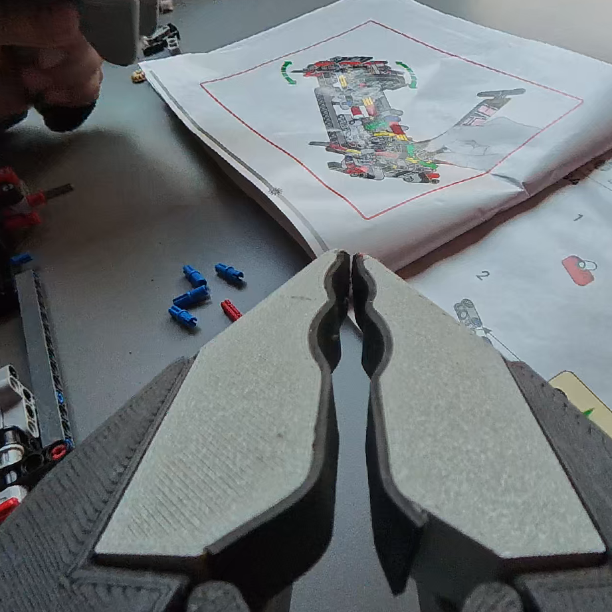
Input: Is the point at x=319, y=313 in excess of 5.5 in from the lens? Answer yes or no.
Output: no
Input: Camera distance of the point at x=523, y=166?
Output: 24.4 cm
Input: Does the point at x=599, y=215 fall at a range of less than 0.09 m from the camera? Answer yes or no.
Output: no
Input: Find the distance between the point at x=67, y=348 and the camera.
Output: 24.3 cm
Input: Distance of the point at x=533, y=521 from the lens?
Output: 6.6 cm
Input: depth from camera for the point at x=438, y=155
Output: 26.4 cm
